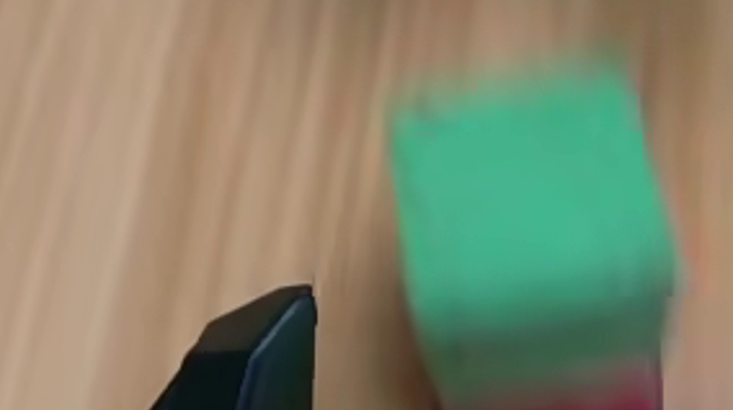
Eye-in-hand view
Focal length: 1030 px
Would you say the green block is wider than 30 millimetres? Reply YES or NO.
Answer: YES
What's the camera's distance to the green block? Answer in a sentence.
Answer: The camera is 165 millimetres from the green block.
